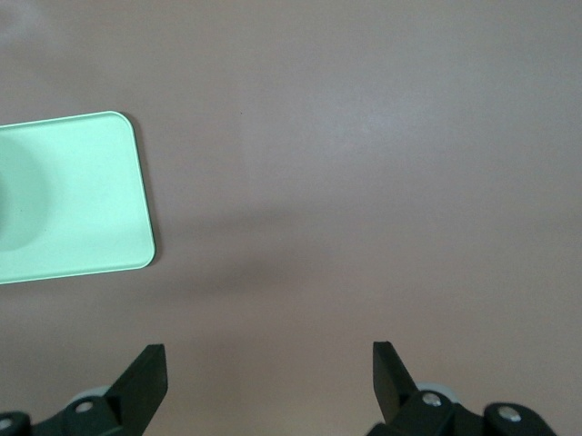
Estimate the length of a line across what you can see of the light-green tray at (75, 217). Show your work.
Real span: about 26.8 cm
Edges: (60, 118), (78, 275)
Apparent span = sqrt((78 - 60)^2 + (275 - 118)^2) = 158 px
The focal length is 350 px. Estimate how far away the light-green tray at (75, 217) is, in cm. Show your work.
Depth = focal length * real span / apparent span = 350 * 26.8 / 158 = 59.4 cm
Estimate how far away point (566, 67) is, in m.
0.53
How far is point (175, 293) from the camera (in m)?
0.62
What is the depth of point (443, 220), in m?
0.58
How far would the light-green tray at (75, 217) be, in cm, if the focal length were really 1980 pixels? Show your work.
Depth = focal length * real span / apparent span = 1980 * 26.8 / 158 = 335.8 cm
